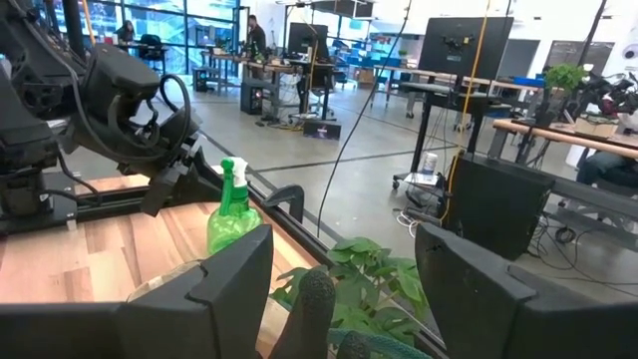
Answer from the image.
### For alignment with the spray bottle, is a rightward move of the end effector required?
nope

### How far must the end effector move forward until its tips are level with the spray bottle?
29.0 cm

